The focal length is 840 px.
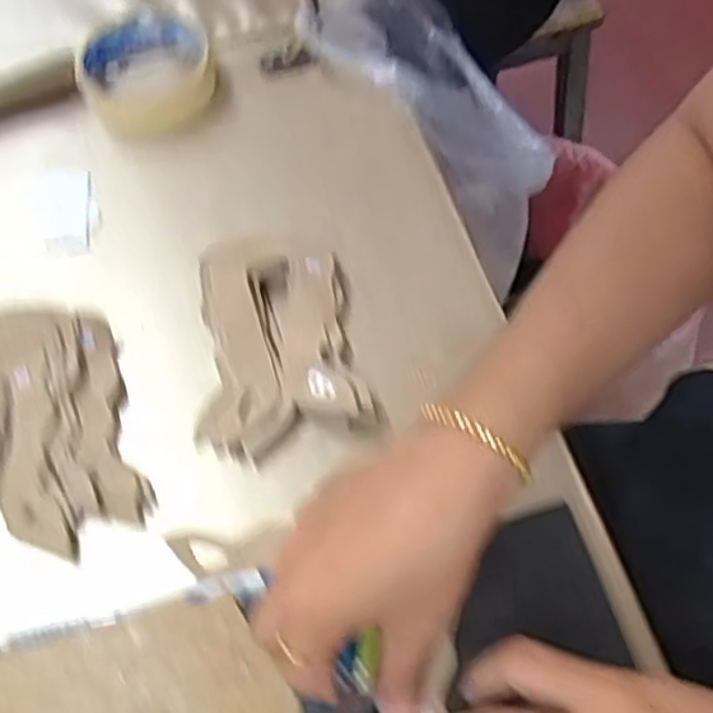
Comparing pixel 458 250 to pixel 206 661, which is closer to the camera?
pixel 206 661

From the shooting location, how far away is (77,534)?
0.419m

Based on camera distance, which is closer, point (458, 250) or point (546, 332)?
point (546, 332)

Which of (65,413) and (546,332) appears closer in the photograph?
(546,332)

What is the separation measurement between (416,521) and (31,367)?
249mm

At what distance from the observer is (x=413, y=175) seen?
1.807 ft

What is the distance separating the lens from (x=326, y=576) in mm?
308

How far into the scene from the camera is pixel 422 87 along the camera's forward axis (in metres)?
0.568

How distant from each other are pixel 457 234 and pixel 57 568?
0.297 m

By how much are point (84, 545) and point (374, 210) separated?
269 mm

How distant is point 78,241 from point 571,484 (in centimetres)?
34.8

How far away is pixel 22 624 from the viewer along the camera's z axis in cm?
39.9

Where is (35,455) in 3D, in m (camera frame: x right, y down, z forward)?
(-0.163, 0.051, 0.432)

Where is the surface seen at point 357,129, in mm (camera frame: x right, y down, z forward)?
(1, -148, 565)

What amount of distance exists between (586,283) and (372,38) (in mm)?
329

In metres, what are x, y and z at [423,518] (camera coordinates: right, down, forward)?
(0.025, 0.060, 0.306)

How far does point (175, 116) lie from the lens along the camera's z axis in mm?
565

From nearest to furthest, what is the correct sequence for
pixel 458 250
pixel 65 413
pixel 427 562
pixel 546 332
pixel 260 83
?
pixel 427 562 < pixel 546 332 < pixel 65 413 < pixel 458 250 < pixel 260 83

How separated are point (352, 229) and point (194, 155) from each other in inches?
4.55

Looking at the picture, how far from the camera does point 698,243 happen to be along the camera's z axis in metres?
0.354

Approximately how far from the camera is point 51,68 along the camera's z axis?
22.99 inches

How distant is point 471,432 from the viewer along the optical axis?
309 millimetres

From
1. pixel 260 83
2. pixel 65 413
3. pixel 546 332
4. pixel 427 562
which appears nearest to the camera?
pixel 427 562
